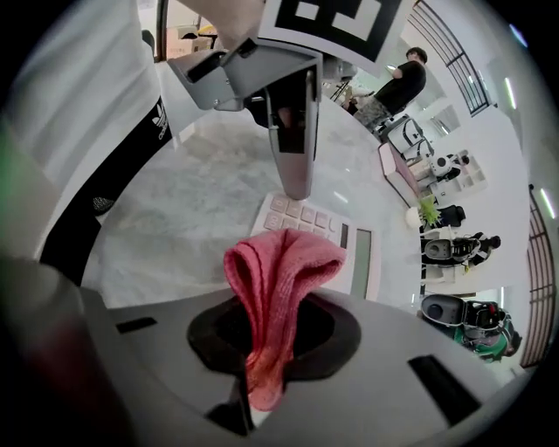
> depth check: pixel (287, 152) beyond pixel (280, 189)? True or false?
False
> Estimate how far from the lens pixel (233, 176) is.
14.3 cm
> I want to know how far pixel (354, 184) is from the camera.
22.8 cm
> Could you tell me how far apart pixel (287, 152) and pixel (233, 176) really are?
7.8 cm
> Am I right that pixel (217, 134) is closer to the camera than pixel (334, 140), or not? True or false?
True
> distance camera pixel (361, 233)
14.6 cm
